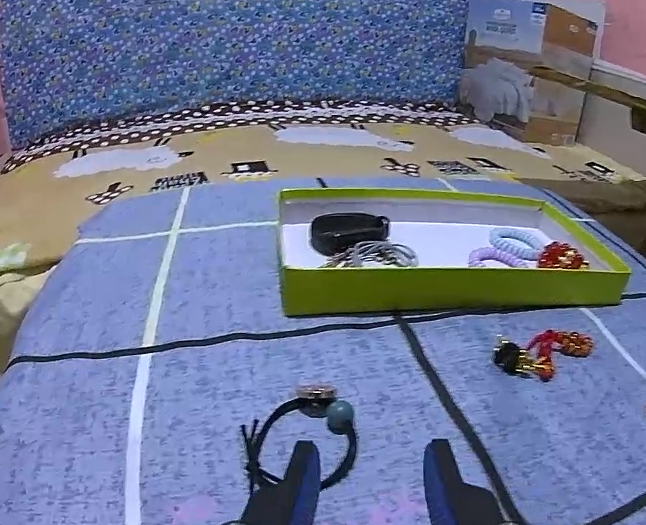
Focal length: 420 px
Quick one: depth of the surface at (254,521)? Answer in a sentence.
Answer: The z-distance from the camera to the surface at (254,521) is 0.076 m.
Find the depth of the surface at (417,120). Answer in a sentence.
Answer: The surface at (417,120) sits 1.369 m from the camera.
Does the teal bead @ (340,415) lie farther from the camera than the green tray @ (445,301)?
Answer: No.
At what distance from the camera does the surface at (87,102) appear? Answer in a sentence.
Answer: The estimated depth of the surface at (87,102) from the camera is 1.197 m.
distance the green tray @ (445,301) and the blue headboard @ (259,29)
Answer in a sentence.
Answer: The blue headboard @ (259,29) lies at a distance from the green tray @ (445,301) of about 1.332 m.
